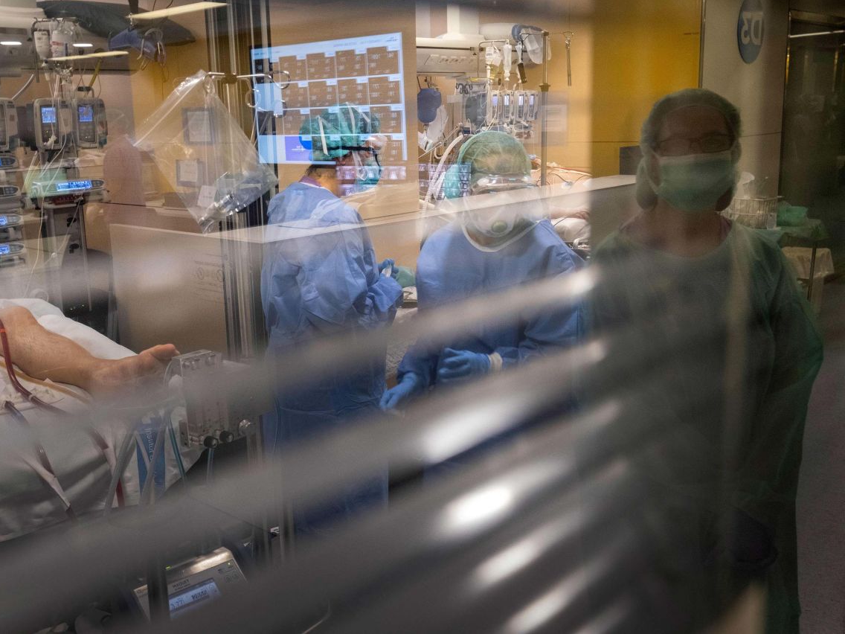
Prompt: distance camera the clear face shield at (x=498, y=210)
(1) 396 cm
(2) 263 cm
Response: (2)

